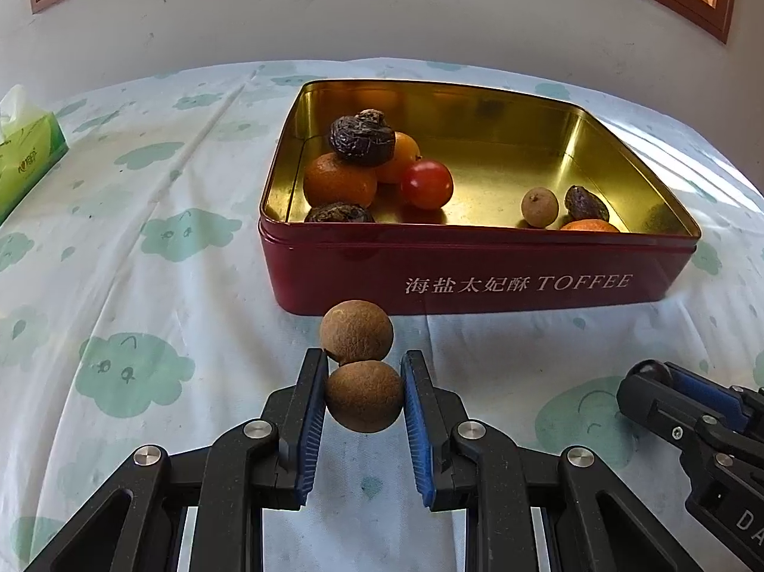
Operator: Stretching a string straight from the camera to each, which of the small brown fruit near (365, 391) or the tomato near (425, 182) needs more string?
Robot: the tomato
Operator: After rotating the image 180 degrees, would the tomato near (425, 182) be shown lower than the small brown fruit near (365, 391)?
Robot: yes
